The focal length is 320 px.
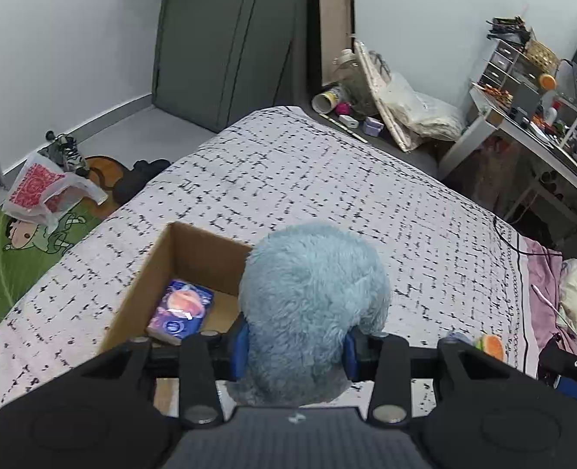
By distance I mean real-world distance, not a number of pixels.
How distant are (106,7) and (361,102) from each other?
1.115 meters

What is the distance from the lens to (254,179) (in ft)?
1.768

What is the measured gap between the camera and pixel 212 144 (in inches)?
22.96

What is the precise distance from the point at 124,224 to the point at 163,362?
0.373 meters

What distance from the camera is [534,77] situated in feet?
2.262

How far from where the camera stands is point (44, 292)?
302 mm

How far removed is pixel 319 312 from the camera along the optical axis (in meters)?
0.116

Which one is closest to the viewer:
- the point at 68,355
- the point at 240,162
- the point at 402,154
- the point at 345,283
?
the point at 345,283

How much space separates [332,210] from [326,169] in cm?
11.4

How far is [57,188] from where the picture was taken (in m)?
0.856

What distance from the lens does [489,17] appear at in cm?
73.8

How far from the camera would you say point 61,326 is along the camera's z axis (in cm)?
28.6

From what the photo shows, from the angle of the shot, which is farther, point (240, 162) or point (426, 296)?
point (240, 162)

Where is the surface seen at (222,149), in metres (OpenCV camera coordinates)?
(-0.120, -0.156, 0.566)

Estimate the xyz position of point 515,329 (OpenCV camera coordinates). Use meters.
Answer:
(0.397, 0.163, 0.443)

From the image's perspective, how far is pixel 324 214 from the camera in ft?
1.722

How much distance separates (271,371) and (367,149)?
66.6 centimetres

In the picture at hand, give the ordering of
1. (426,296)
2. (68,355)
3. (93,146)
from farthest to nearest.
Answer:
(93,146)
(426,296)
(68,355)

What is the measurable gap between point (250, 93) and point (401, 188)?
37.61 inches

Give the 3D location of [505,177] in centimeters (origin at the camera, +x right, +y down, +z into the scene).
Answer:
(72.9, -19.8, 89.7)

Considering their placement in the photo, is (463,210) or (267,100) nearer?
(463,210)

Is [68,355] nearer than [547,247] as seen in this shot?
Yes

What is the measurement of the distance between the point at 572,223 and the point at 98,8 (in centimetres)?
201.3
